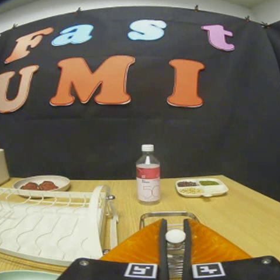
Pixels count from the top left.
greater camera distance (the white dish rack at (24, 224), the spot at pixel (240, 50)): the spot at pixel (240, 50)
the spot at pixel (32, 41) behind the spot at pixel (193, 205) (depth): 30 centimeters
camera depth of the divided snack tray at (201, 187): 56 centimeters
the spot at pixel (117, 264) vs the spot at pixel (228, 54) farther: the spot at pixel (228, 54)
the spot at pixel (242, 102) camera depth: 77 centimeters
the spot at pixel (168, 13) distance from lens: 75 centimeters
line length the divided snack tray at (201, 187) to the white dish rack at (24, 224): 52 centimeters
